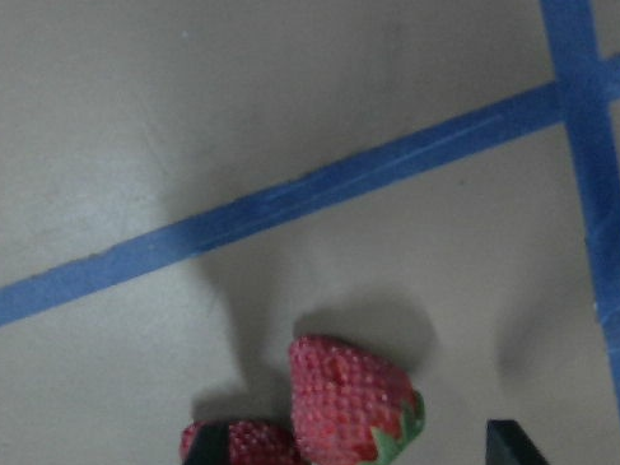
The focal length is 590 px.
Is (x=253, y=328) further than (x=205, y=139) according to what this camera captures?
Yes

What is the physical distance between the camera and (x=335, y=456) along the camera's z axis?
138 millimetres

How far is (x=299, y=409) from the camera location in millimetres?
144

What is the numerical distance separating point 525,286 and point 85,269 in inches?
4.37

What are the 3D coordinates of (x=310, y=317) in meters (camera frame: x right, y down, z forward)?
(0.000, 0.022, 0.154)

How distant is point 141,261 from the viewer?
14.6cm

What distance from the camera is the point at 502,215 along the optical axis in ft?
0.47

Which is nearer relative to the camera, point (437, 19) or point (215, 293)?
point (437, 19)

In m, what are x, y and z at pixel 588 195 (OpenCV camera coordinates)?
(0.066, -0.009, 0.141)

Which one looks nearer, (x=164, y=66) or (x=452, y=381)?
(x=164, y=66)

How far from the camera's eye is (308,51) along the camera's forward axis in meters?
0.13

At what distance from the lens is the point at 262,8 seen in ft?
0.40

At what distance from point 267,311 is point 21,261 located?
0.204 feet

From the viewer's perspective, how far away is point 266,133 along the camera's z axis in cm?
13.3

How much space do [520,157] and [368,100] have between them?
0.04 metres

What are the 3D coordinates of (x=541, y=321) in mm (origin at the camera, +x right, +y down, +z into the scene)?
(61, 24, 156)

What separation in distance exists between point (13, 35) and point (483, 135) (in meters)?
0.10

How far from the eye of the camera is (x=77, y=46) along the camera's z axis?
0.12m

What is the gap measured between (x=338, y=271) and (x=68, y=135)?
0.07 metres

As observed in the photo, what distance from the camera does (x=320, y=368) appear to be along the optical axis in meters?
0.14

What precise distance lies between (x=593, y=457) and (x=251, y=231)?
125 mm
